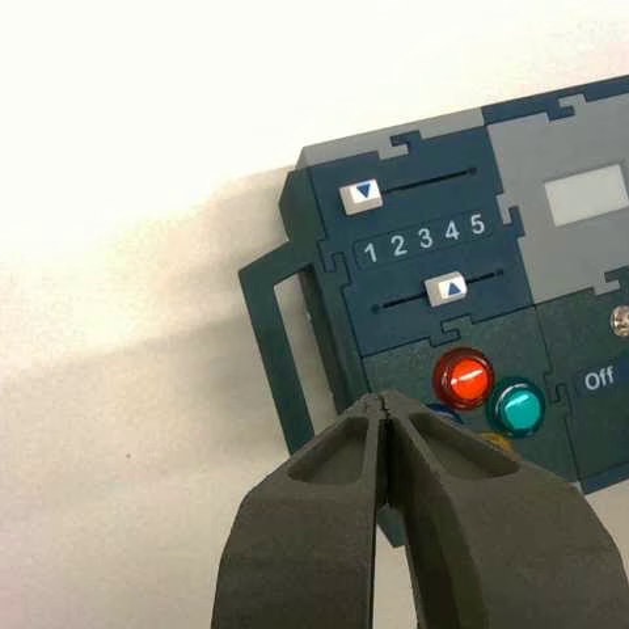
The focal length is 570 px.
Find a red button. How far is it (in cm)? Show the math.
Pixel: (463, 370)
Endpoints: (451, 405), (473, 350)
Size in pixels = √((473 - 451)² + (405 - 350)²) = 59 px
True size ≈ 3.0 cm
Depth = focal length · true size / size in pixels = 570 · 3.0 / 59 = 29.0 cm
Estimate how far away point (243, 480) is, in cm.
35.9
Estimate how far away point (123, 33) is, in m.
0.348
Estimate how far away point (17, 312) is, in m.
0.336
